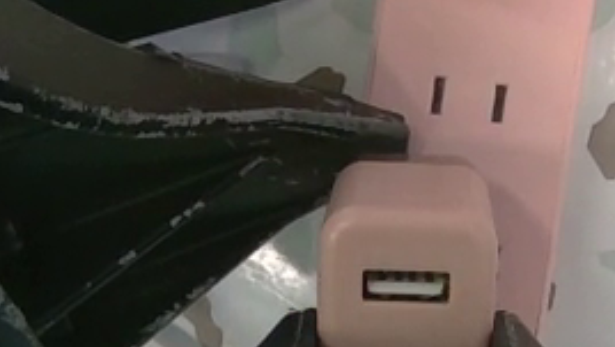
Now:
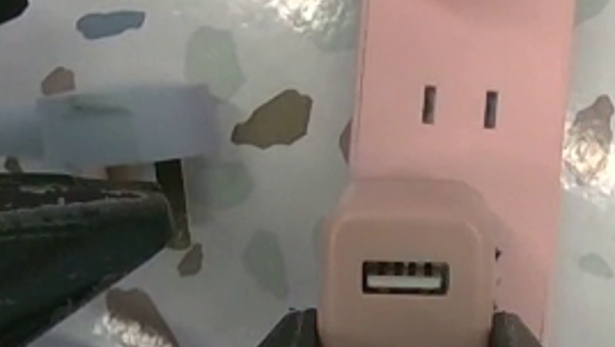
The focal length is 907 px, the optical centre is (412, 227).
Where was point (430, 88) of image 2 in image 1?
[440, 79]
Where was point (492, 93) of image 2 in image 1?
[501, 86]
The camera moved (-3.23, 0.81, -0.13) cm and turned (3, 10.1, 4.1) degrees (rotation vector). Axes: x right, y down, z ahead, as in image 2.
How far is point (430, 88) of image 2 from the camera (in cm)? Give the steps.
Match in image 1: (440, 79)
Lens distortion: small
Corrected for the turn = (440, 79) rotated by (-3, -10.1, -4.1) degrees = (271, 130)
Shift in x = 271 − 430 = -159 px
Pixels from centre = 271 − 412 = -141 px
Depth = (focal length × move right − pixels from centre × move ahead) / shift = (907 × (-3.23) − (-141) × (-0.13)) / (-159) = (-2929.61 − 18.33) / (-159) = -2947.94 / (-159) = 18.5 cm
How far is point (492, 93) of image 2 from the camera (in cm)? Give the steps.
Match in image 1: (501, 86)
Lens distortion: small
Corrected for the turn = (501, 86) rotated by (-3, -10.1, -4.1) degrees = (332, 134)
Shift in x = 332 − 492 = -160 px
Pixels from centre = 332 − 412 = -80 px
Depth = (focal length × move right − pixels from centre × move ahead) / shift = (907 × (-3.23) − (-80) × (-0.13)) / (-160) = (-2929.61 − 10.4) / (-160) = -2940.01 / (-160) = 18.4 cm
